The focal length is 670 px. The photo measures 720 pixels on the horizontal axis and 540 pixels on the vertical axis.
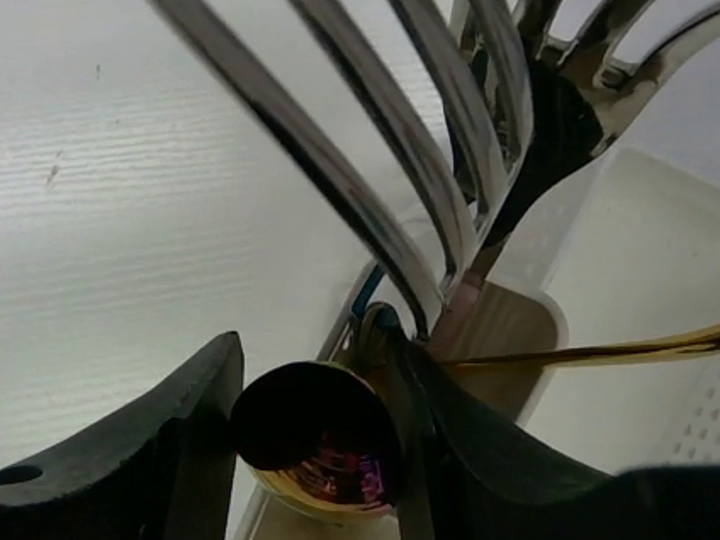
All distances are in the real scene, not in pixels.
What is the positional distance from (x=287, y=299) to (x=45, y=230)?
103 mm

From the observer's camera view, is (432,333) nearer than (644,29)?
Yes

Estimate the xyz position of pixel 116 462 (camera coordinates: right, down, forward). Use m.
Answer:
(-0.028, 0.022, 0.076)

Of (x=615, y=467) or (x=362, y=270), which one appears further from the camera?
(x=615, y=467)

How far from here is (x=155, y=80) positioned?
0.838ft

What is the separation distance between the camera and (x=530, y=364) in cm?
14.2

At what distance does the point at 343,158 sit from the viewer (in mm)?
250

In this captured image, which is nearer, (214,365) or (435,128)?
(214,365)

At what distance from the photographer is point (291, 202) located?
269mm

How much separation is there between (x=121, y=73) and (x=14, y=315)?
111 millimetres

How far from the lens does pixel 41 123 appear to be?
0.846ft

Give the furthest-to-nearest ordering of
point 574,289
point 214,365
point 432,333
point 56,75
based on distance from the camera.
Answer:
point 574,289
point 56,75
point 432,333
point 214,365

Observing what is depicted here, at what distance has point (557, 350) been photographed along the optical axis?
0.141 meters

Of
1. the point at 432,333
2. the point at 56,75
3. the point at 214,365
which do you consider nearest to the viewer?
the point at 214,365

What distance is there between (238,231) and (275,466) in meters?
0.159

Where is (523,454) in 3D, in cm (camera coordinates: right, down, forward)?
(1.9, 2.2, 8.1)

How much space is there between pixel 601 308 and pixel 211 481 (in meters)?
0.211

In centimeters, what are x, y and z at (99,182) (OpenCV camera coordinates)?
(-10.4, -3.5, 26.4)

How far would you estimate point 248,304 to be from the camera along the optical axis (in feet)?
0.915

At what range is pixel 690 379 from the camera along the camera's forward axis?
0.284 m

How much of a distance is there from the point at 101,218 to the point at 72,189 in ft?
0.052

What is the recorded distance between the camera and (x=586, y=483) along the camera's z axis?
0.069m

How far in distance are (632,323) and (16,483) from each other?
25.9cm
